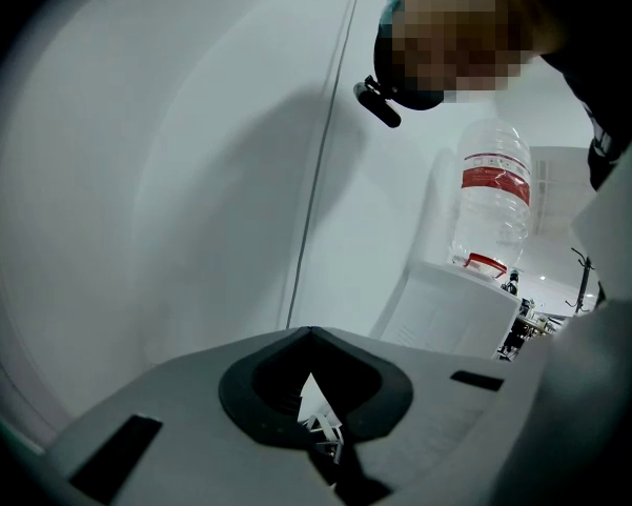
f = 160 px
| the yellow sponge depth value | Not in frame |
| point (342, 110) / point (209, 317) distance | 18.9 inches |
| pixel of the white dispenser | (452, 315) |
